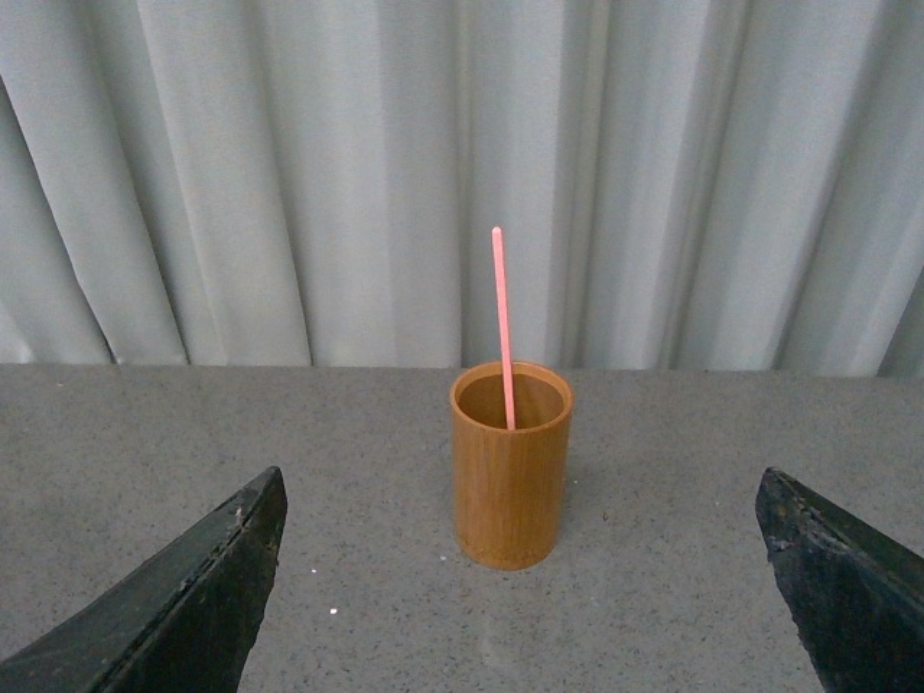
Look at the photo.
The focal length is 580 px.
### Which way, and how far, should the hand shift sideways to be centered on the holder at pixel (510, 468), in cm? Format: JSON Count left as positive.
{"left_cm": -2.1}

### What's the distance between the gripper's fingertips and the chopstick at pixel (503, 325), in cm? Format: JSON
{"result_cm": 31.3}

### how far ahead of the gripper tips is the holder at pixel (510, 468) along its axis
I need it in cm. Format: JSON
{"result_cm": 20.2}

